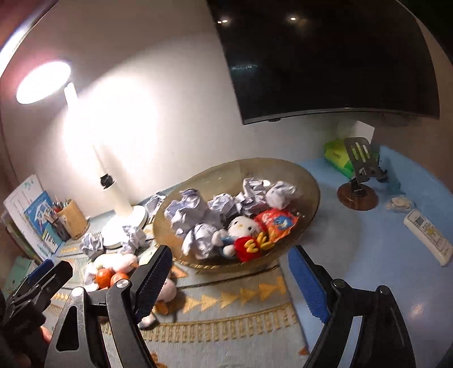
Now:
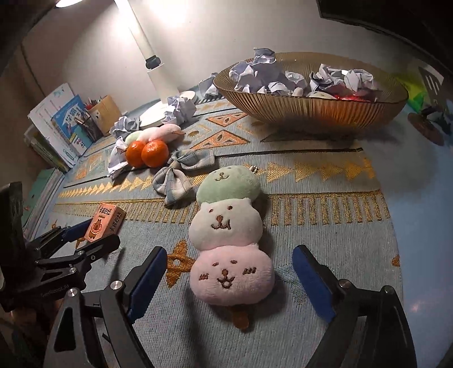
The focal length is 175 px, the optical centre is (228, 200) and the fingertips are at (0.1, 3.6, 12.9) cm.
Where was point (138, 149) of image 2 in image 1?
[106, 278]
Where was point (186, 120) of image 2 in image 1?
[140, 246]
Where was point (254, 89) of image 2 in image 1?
[185, 231]
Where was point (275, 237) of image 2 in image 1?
[209, 349]
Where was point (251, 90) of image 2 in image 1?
[182, 232]
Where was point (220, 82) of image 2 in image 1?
[158, 221]
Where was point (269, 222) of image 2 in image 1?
[204, 339]
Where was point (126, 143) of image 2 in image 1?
[95, 267]
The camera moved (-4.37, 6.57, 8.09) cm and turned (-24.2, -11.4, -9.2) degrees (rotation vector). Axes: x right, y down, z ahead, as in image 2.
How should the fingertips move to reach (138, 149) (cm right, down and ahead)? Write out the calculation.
In image 1: (106, 278)
Lens distortion: too large to triangulate
Depth by eye: about 22.1 cm
Right of the camera: about -13.0 cm
Down from the camera: about -7.4 cm
Offset = (right, down, depth) - fingertips = (-13.0, -7.4, 22.1) - (0.1, 3.6, 12.9) = (-13.1, -11.0, 9.2) cm
Would the fingertips close on that exact spot? no
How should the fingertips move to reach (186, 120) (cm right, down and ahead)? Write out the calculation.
In image 1: (140, 246)
Lens distortion: too large to triangulate
Depth by eye: about 27.8 cm
Right of the camera: about -7.4 cm
Down from the camera: about -14.2 cm
Offset = (right, down, depth) - fingertips = (-7.4, -14.2, 27.8) - (0.1, 3.6, 12.9) = (-7.5, -17.8, 14.9) cm
Would the fingertips close on that exact spot? no
